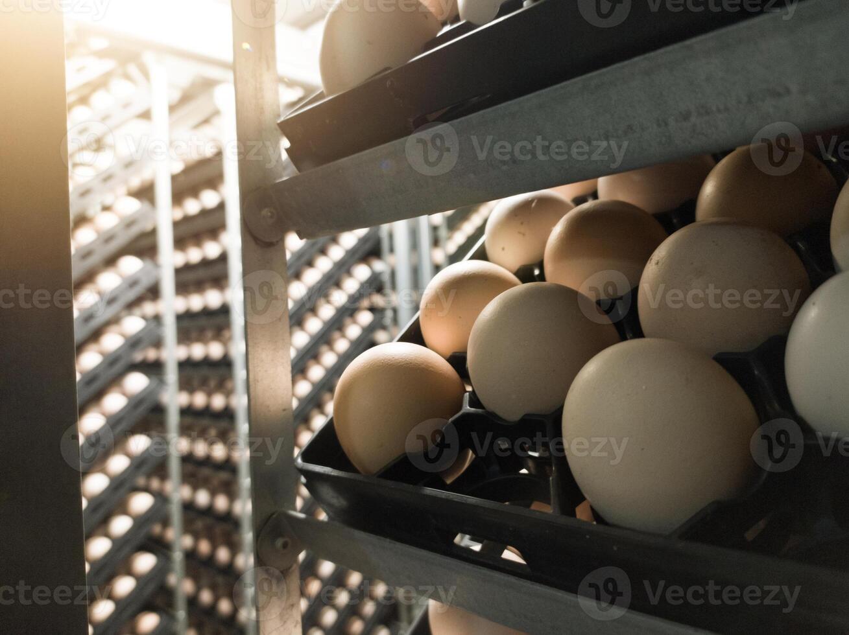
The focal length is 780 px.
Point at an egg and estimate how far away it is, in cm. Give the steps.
Pixel: (656, 433)
Edge pixels: (569, 389), (748, 479)
Apparent size = sqrt((748 - 569)**2 + (479 - 389)**2) = 200 px
Physical size ~ 4.5 cm
Distance = focal length * physical size / apparent size = 780 * 4.5 / 200 = 17.6 cm
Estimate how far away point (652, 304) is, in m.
0.193
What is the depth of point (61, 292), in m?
0.209
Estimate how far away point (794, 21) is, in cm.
15.1
